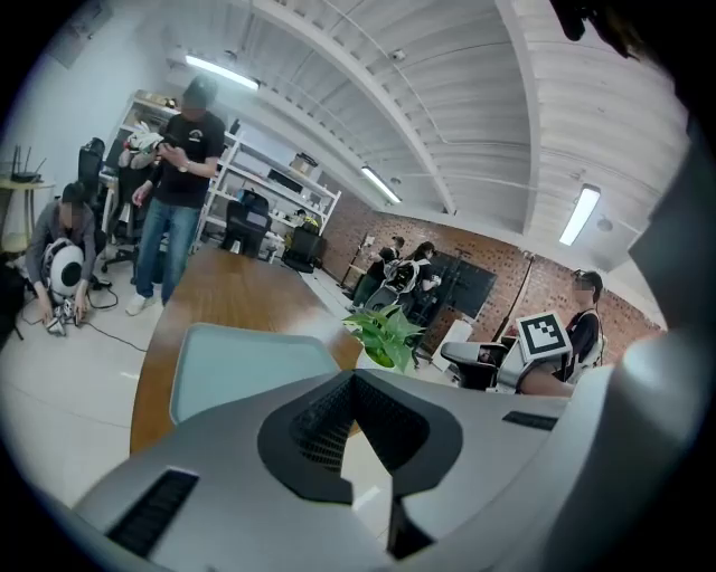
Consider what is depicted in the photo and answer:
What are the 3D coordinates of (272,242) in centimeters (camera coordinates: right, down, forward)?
(-124.1, -57.0, 240.0)

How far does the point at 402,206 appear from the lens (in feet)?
13.510

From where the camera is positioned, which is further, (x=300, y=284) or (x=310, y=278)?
(x=310, y=278)

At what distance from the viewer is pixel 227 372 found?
0.766ft

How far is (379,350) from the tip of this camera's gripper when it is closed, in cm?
30.2

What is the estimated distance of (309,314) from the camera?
0.629m

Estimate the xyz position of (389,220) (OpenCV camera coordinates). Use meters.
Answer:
(0.966, -1.598, 4.307)

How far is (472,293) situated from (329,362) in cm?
241.1

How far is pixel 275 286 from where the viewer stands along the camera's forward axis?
2.321 ft

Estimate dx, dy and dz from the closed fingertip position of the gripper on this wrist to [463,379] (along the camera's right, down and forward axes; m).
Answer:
(0.162, 0.101, 0.101)

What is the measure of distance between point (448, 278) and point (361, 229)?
3.239 metres

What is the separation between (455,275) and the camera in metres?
2.202

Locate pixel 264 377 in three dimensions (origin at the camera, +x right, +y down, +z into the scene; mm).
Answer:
(-168, 184, 271)

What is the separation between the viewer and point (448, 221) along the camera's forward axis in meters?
3.212

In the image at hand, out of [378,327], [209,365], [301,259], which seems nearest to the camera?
[209,365]

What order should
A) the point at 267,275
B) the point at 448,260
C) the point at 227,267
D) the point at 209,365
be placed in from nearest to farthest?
the point at 209,365, the point at 227,267, the point at 267,275, the point at 448,260

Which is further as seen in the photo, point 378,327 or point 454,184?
point 454,184

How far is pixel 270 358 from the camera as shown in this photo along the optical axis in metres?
0.324

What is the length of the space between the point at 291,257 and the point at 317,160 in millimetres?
2148

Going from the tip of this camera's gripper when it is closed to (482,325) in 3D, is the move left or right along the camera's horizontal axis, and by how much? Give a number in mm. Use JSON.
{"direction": "right", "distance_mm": 2155}

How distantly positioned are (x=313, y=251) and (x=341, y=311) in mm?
1194

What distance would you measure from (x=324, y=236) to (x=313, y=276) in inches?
99.40

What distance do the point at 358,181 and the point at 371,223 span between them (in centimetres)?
129.8

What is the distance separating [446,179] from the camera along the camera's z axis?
2437 millimetres

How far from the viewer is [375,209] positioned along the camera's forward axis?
4.636 meters

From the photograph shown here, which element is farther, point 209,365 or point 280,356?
point 280,356

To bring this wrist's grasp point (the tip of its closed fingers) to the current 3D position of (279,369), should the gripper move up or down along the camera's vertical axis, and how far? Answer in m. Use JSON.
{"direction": "down", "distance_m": 0.132}
